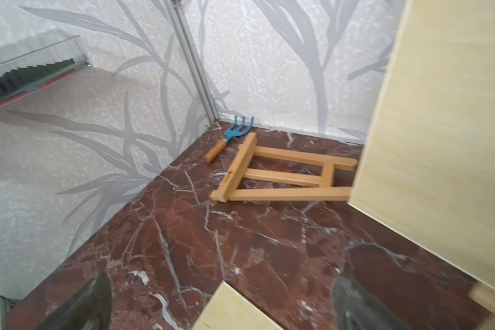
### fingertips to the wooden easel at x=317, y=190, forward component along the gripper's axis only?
Approx. 267 mm

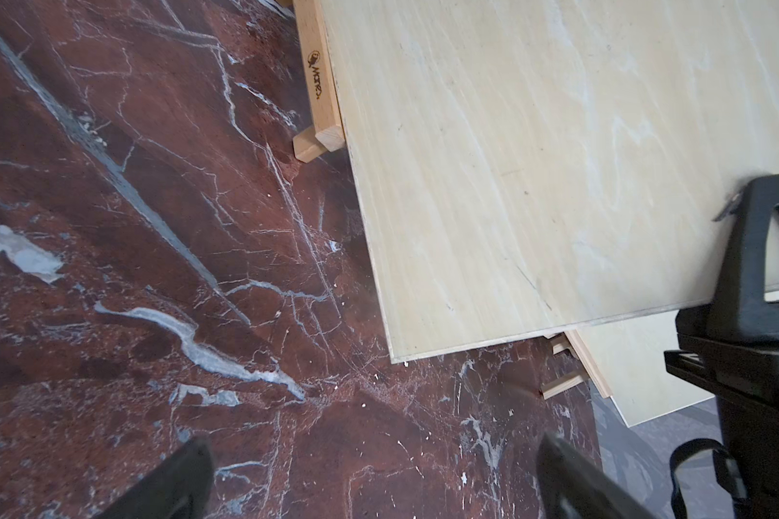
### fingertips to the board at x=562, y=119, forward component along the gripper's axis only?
Approx. 149 mm

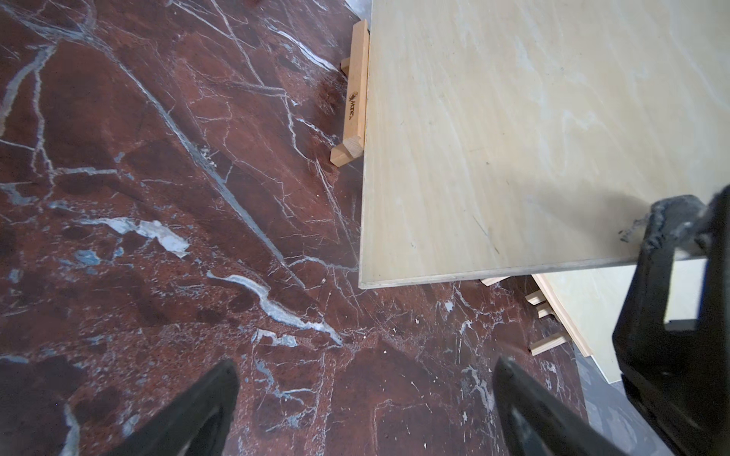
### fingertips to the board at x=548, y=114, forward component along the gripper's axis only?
Approx. 142 mm

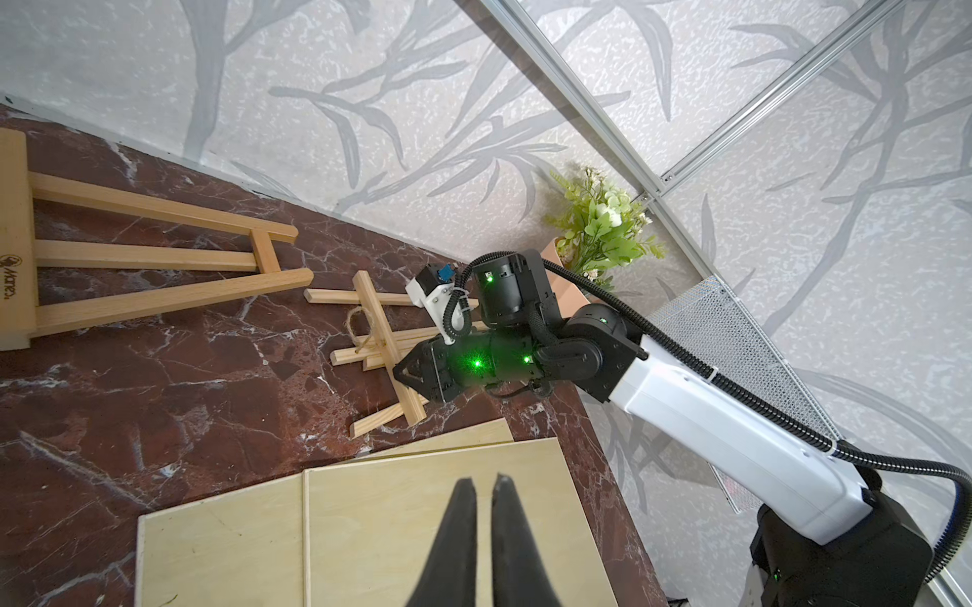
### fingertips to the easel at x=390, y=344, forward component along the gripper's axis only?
Approx. 337 mm

